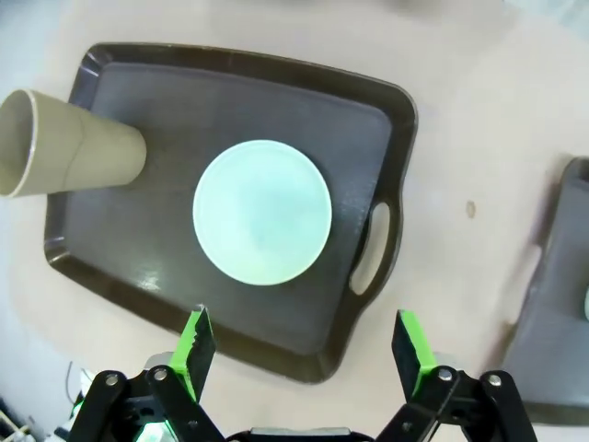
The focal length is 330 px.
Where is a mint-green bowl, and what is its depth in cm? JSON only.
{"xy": [262, 202], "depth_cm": 28.7}
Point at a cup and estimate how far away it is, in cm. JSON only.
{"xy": [58, 147], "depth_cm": 19.5}
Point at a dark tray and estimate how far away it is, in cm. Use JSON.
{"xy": [123, 241], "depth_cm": 34.8}
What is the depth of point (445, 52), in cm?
27.5
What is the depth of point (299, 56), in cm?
29.8
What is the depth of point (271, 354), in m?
0.321
